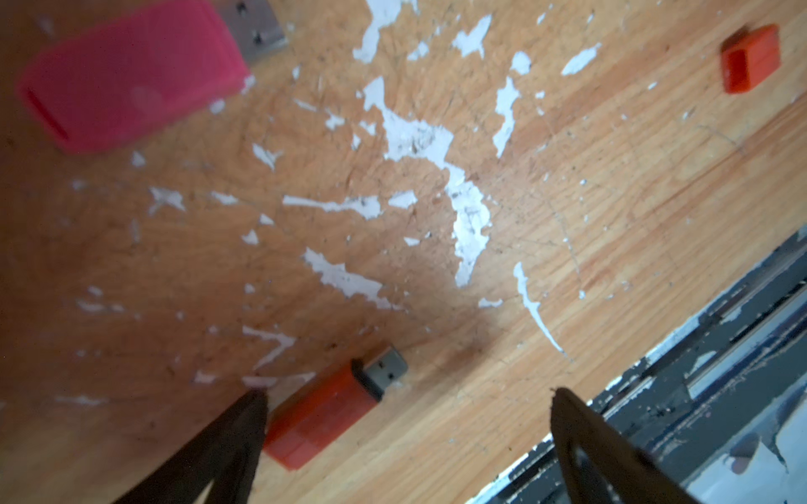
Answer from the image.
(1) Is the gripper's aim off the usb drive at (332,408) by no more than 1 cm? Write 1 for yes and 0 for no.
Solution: 0
